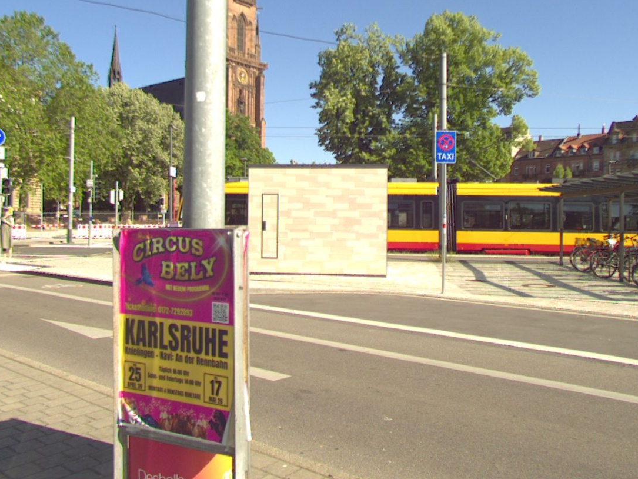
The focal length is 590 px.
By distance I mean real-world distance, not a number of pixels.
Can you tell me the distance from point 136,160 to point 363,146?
24.8 m

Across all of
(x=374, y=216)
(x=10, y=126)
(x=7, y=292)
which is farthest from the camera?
(x=10, y=126)

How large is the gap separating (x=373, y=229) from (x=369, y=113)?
40.0 m

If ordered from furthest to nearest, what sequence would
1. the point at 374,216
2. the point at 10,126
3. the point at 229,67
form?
the point at 10,126
the point at 374,216
the point at 229,67

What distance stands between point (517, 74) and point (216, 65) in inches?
2166

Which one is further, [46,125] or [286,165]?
[46,125]

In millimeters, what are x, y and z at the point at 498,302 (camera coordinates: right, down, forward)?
(3257, 1105, 10820)

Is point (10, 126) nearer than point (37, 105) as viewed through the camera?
Yes

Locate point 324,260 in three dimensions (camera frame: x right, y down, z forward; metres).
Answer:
(0.16, 0.54, 15.36)

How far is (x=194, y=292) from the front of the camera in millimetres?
12335

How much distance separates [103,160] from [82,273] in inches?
1743

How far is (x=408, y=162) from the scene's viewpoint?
51989 mm

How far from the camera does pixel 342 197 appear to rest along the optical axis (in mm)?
15278

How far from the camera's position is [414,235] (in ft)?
87.0

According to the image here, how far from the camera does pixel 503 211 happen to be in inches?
1025

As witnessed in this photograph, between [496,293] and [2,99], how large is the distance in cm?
5174

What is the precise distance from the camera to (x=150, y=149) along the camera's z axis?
65.7 metres

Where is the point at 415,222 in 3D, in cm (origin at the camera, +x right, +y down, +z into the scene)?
(435, -78, 2655)

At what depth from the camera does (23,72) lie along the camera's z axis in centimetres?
5251

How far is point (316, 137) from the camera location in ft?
184

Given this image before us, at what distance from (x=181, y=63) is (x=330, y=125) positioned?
51820 millimetres

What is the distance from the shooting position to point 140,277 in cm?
1551
